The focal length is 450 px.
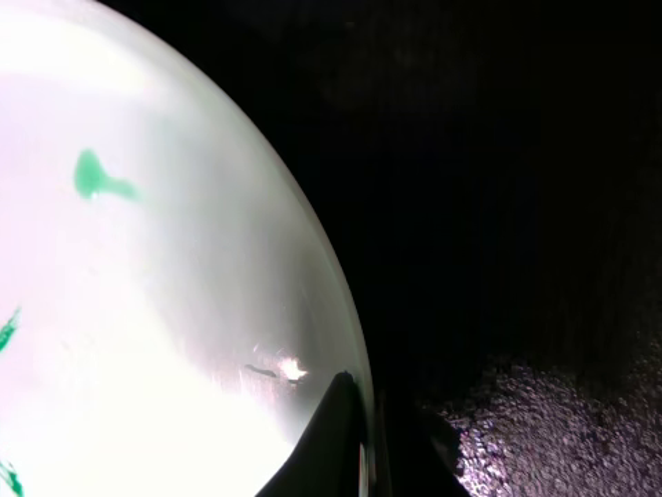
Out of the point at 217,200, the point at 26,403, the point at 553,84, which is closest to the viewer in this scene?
the point at 553,84

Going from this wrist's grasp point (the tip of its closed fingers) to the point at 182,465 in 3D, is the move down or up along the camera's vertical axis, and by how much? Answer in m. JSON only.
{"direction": "down", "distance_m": 0.025}

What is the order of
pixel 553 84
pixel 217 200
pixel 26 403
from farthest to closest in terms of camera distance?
pixel 26 403, pixel 217 200, pixel 553 84

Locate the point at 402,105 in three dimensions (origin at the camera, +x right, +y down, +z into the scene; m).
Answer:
(0.015, -0.031, 0.095)

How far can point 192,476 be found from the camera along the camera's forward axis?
12.6cm

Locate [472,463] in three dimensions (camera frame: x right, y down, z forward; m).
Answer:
(0.033, 0.051, 0.103)

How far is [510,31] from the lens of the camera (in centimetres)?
8.8

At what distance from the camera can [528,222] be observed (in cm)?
9.3

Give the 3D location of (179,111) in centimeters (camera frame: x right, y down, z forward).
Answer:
(-3.6, -3.3, 11.0)

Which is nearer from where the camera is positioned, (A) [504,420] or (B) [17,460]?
(A) [504,420]

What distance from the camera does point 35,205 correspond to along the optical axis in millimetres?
124

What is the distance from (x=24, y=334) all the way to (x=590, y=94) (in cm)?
15.7

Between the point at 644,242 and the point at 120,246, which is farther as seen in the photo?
the point at 120,246

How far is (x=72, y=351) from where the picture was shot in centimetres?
13.0

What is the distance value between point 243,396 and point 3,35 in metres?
0.109

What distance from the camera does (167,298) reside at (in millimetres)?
120

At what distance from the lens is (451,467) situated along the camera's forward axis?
0.343 ft

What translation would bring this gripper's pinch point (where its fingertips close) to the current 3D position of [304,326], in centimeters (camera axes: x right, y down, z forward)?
(-1.2, -1.5, 1.5)

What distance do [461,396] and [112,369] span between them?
0.309 ft

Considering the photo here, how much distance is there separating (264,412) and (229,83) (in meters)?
0.081

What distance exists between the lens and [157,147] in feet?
0.370

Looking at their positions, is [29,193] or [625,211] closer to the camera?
[625,211]

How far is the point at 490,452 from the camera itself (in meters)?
0.102

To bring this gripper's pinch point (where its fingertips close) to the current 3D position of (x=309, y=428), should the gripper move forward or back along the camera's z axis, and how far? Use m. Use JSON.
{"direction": "back", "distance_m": 0.020}

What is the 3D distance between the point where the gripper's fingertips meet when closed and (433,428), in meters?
0.022

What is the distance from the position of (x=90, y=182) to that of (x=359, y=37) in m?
0.077
